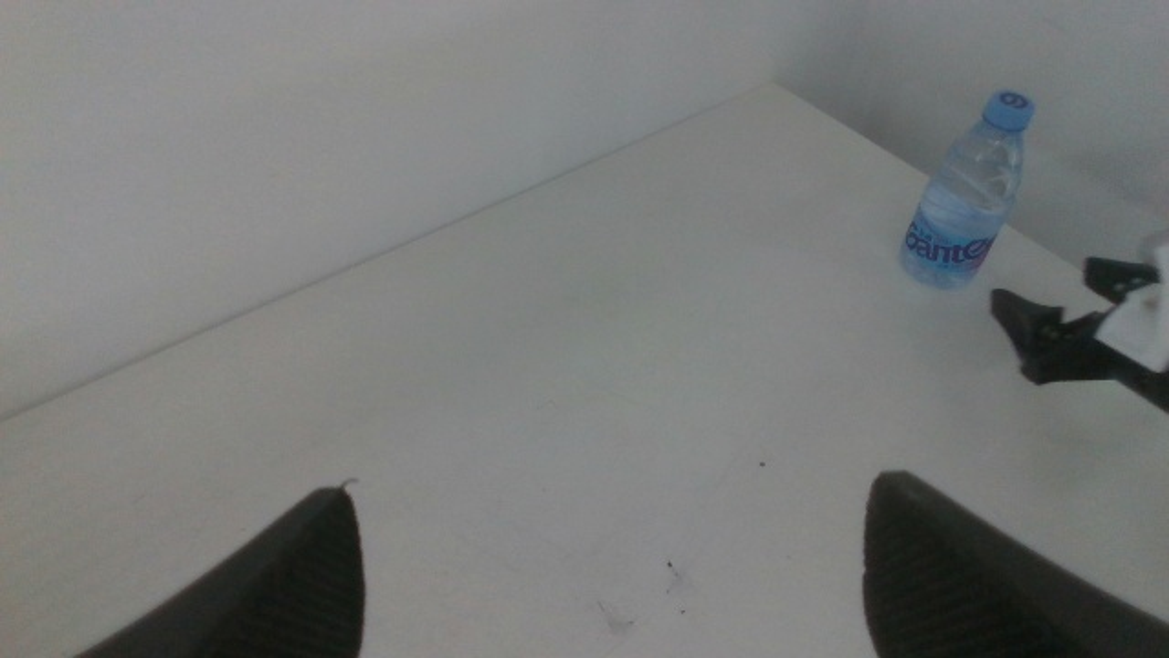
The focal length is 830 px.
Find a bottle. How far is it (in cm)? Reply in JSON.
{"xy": [963, 191], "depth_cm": 61.8}
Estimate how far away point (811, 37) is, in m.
0.93
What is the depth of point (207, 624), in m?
0.08
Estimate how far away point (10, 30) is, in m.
0.44
